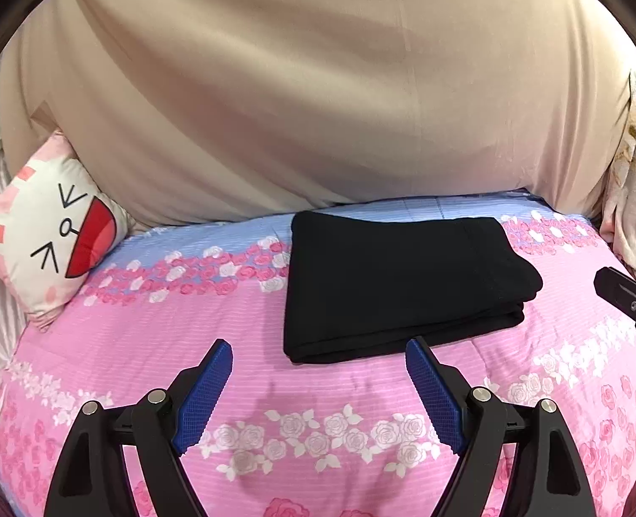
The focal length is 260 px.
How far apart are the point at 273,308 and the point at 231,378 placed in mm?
106

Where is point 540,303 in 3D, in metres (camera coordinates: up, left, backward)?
(-0.056, -0.308, -0.258)

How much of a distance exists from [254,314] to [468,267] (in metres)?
0.27

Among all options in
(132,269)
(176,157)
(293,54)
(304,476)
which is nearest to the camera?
(304,476)

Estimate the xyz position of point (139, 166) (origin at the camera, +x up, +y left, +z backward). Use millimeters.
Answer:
(181, 340, -392)

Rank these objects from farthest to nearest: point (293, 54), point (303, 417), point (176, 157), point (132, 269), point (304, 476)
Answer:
1. point (132, 269)
2. point (176, 157)
3. point (293, 54)
4. point (303, 417)
5. point (304, 476)

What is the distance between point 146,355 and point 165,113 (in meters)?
0.36

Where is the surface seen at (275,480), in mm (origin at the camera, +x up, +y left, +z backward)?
(-178, 35, -153)

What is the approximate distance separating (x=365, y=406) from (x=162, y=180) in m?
0.49

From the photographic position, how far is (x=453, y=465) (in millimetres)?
142

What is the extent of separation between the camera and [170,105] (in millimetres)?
309

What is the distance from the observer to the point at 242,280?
0.37 m

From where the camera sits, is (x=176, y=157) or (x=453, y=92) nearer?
(x=453, y=92)

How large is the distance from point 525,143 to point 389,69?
29.9 cm

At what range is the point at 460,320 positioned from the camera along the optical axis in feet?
0.77

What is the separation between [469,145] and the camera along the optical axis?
0.34m

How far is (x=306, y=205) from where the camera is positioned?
1.596 feet

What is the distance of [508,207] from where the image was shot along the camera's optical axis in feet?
1.47

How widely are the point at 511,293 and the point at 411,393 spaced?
15.6 centimetres

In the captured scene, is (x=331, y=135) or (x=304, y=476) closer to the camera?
(x=304, y=476)

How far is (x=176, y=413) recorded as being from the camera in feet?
0.20

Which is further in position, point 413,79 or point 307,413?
point 413,79

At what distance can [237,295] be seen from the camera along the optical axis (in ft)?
1.13
